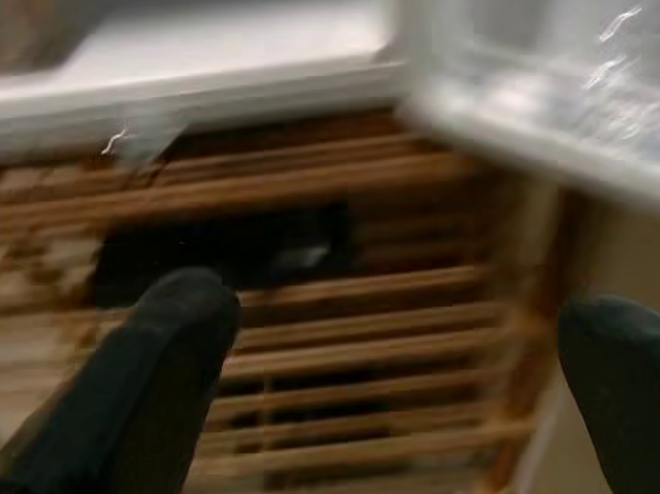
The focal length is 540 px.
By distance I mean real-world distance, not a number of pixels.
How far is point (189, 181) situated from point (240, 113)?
5.8 cm

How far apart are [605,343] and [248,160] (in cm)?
31.0

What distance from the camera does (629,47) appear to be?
0.611ft

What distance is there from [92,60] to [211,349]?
1.136 ft

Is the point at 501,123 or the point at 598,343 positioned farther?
the point at 501,123

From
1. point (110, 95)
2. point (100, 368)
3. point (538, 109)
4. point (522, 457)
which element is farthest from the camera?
point (522, 457)

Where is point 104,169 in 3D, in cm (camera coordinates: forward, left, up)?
(38.1, 15.8, 5.4)

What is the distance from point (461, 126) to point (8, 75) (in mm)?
297

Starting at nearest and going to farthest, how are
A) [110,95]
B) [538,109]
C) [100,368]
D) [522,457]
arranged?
[100,368] < [538,109] < [110,95] < [522,457]

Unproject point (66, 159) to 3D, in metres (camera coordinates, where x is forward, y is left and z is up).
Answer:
(0.379, 0.183, 0.061)

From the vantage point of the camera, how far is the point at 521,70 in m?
0.220

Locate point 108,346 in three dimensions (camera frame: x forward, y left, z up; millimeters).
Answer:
(71, 29, -13)

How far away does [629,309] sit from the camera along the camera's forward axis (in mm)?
86

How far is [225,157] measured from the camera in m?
0.370

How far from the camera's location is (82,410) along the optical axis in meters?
0.061

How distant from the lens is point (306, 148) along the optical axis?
36.4 cm

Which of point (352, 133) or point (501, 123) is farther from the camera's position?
point (352, 133)

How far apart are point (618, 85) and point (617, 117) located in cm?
1.1

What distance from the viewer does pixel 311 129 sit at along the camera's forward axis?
14.48 inches

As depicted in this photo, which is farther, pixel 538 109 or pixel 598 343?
pixel 538 109

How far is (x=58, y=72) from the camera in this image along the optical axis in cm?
35.7

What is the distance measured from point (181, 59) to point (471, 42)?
0.214m

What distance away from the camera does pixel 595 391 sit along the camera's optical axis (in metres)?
0.087
